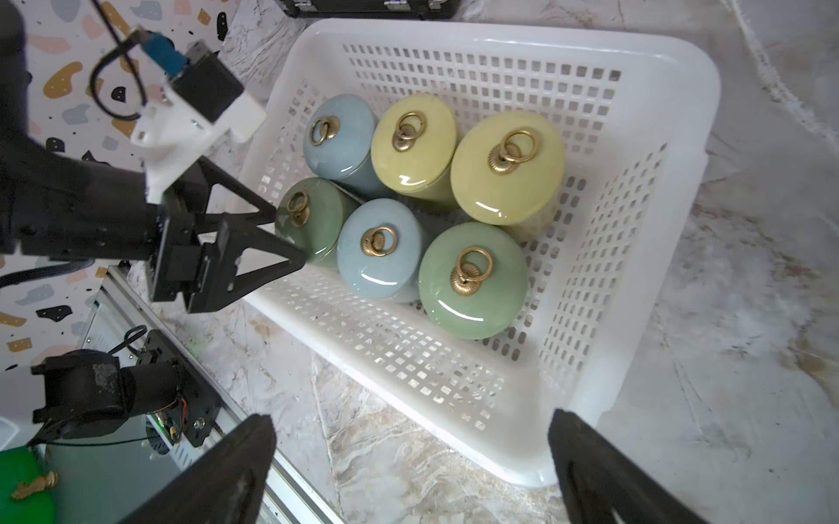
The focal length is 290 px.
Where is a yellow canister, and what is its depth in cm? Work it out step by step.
Pixel: (508, 164)
Endpoints: (461, 142), (557, 194)
Size in the image = sqrt((557 - 461)^2 + (194 - 142)^2) = 109 px
Physical size ≈ 7.8 cm
Depth = focal length * physical size / size in the image = 290 * 7.8 / 109 = 20.8 cm
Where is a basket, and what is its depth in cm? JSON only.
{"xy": [627, 91], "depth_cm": 19.9}
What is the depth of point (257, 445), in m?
0.088
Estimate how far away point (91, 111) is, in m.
0.487
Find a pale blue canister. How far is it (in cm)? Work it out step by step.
Pixel: (383, 241)
Endpoints: (371, 298), (393, 200)
Size in the image = sqrt((393 - 371)^2 + (298 - 200)^2) = 100 px
Physical size ≈ 7.9 cm
Depth = focal length * physical size / size in the image = 290 * 7.9 / 100 = 22.9 cm
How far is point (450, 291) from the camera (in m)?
0.209
